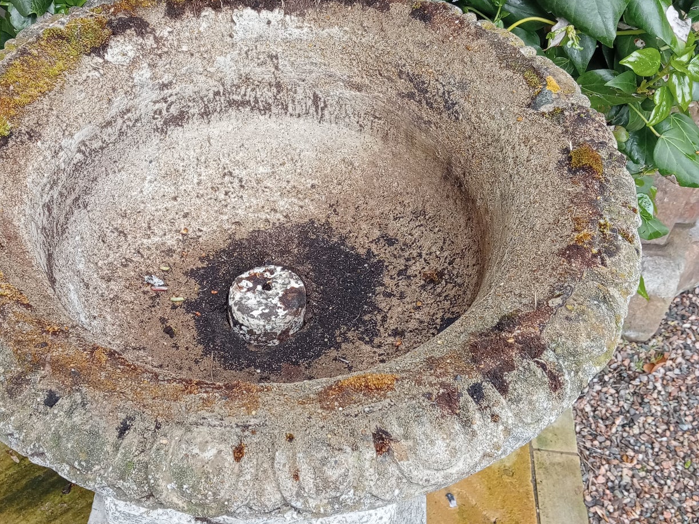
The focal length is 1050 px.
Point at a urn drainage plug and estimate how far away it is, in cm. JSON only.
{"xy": [266, 306], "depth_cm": 92.2}
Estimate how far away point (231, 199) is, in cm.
103.4
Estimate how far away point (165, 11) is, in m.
0.99
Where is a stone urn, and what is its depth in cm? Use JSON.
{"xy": [263, 313], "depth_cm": 91.9}
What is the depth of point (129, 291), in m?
0.94
